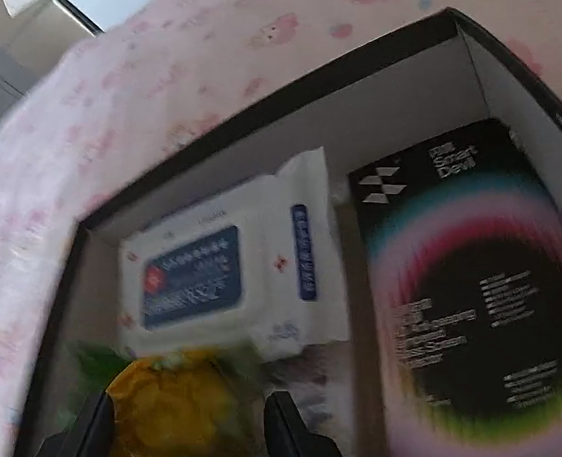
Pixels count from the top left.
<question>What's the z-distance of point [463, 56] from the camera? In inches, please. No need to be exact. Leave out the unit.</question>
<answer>7</answer>
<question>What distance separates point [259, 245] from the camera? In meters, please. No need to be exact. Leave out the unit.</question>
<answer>0.19</answer>
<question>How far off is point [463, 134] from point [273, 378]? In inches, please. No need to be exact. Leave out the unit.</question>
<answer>7</answer>
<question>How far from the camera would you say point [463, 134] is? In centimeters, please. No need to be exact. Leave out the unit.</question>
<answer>21</answer>
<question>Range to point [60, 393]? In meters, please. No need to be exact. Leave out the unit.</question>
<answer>0.21</answer>
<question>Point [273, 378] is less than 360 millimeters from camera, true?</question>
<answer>Yep.</answer>
